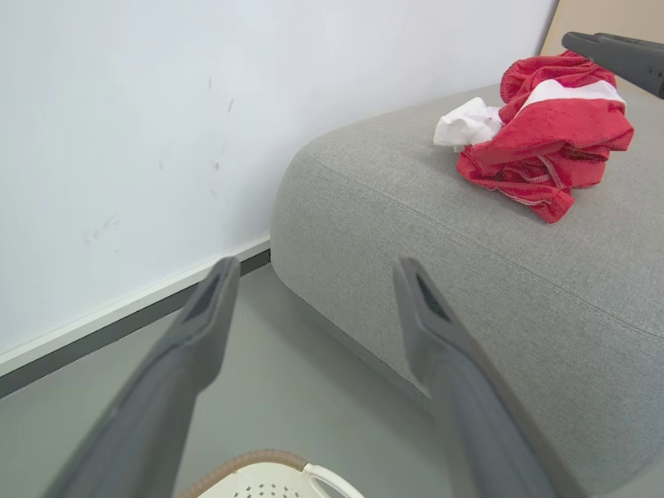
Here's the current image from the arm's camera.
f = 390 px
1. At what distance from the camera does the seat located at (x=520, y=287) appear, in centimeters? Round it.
40 cm.
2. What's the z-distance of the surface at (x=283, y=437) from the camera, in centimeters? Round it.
55 cm.
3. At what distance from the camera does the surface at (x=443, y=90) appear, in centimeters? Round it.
104 cm.
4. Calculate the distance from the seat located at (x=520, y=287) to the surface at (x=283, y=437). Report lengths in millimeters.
382 mm.
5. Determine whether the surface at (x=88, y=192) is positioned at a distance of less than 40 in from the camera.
Yes.
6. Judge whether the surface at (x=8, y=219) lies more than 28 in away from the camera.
No.
